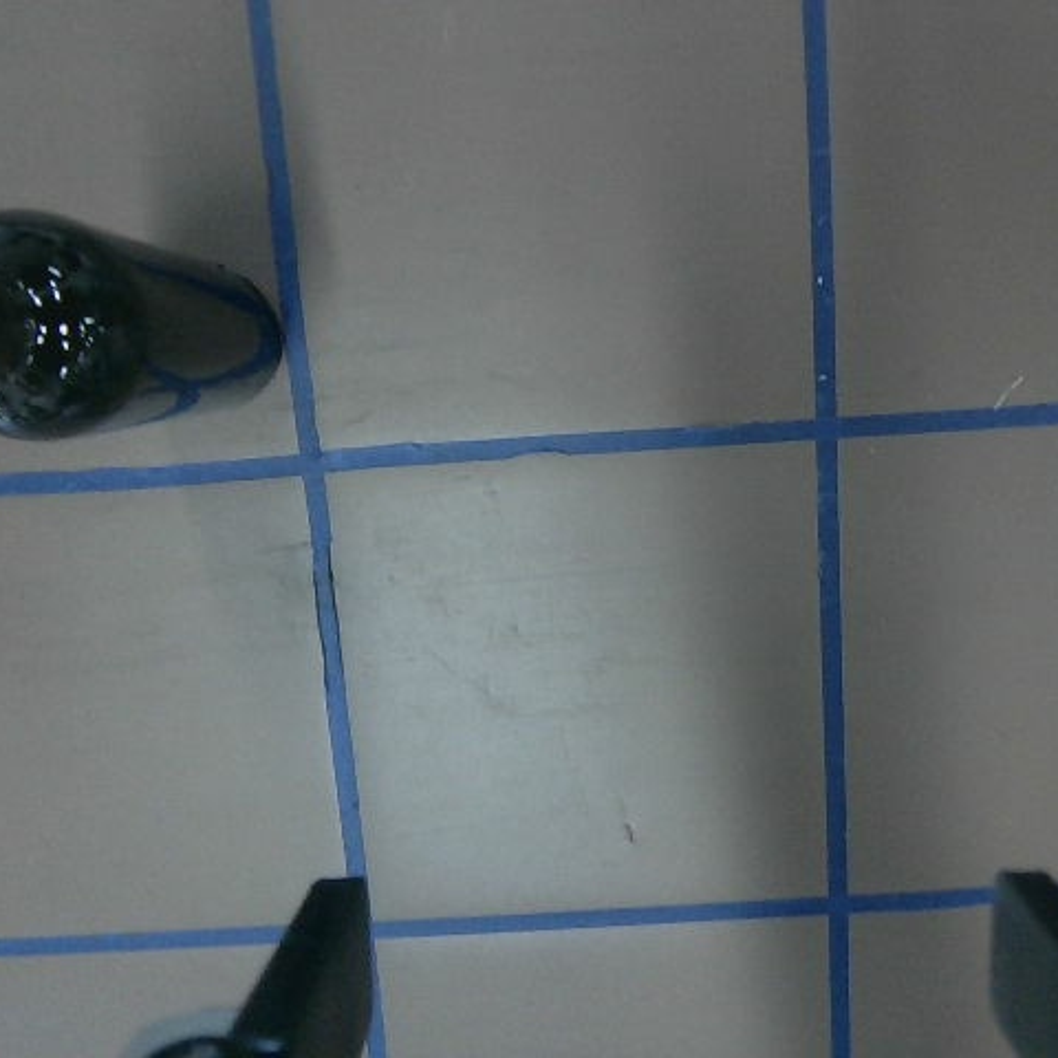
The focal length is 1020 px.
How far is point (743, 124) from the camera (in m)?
0.45
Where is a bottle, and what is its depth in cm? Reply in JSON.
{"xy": [47, 325], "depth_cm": 30.0}
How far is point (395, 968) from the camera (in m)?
0.52
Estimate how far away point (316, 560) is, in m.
0.48
